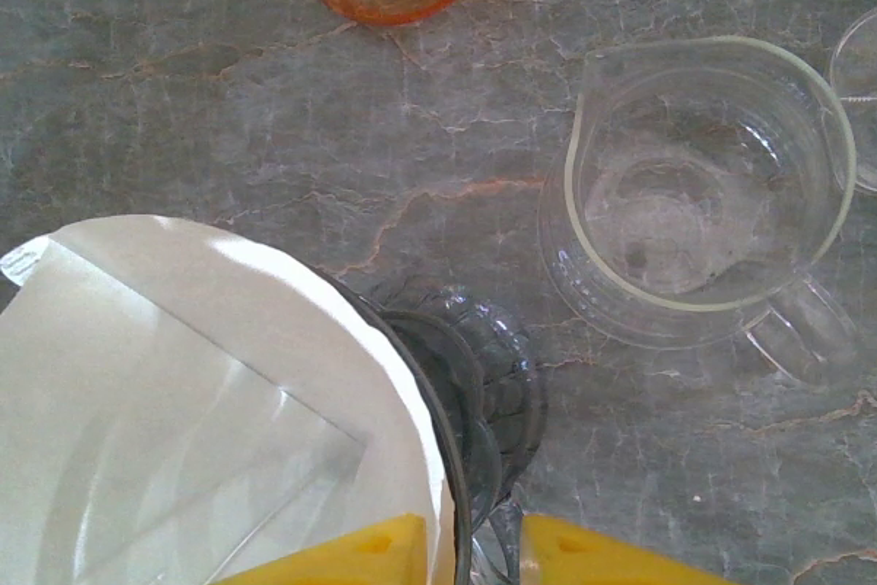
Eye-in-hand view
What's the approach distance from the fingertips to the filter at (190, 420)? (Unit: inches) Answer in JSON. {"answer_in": 1.4}
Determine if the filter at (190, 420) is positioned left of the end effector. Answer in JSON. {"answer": true}
